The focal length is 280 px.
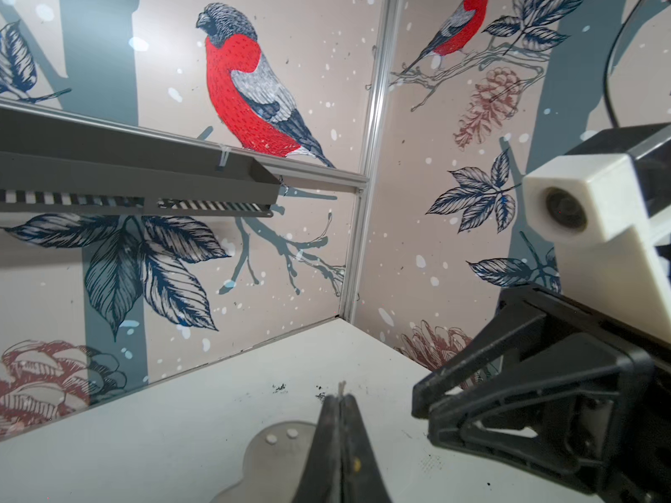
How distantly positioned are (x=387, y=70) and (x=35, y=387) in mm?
980

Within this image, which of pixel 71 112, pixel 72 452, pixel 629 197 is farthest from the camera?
pixel 72 452

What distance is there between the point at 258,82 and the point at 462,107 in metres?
0.468

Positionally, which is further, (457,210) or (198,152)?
(457,210)

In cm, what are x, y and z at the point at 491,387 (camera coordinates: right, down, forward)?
(7.0, 5.7, 12.7)

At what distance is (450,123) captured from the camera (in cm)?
68.5

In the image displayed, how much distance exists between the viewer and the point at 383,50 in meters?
0.788

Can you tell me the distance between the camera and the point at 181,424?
466 millimetres

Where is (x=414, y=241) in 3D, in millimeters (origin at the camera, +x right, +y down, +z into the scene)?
(219, -27, 782)

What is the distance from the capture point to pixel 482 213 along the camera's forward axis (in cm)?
65.1

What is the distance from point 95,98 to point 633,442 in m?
0.647

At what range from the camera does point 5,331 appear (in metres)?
0.413

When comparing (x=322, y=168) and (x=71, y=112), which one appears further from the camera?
(x=322, y=168)

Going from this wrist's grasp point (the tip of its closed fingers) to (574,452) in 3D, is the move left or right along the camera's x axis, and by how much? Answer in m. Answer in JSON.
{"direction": "right", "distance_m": 0.110}

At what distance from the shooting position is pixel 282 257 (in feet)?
2.452

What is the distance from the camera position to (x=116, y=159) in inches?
16.38

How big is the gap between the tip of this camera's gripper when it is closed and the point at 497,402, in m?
0.081

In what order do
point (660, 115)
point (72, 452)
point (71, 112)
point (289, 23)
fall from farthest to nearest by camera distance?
point (289, 23)
point (660, 115)
point (72, 452)
point (71, 112)

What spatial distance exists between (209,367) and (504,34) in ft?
2.975

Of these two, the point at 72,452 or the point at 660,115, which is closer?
the point at 72,452

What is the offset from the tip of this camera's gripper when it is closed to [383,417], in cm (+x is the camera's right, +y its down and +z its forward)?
(9.2, 24.6, 44.9)

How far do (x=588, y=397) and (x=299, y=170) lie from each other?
628 millimetres

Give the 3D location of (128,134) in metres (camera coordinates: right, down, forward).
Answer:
(-0.303, -0.160, 0.413)

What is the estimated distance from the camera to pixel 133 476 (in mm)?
383

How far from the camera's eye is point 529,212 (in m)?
0.142

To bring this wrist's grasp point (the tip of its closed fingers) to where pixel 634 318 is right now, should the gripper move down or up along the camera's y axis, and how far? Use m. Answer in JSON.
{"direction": "up", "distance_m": 0.020}

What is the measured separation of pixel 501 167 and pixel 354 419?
680 mm
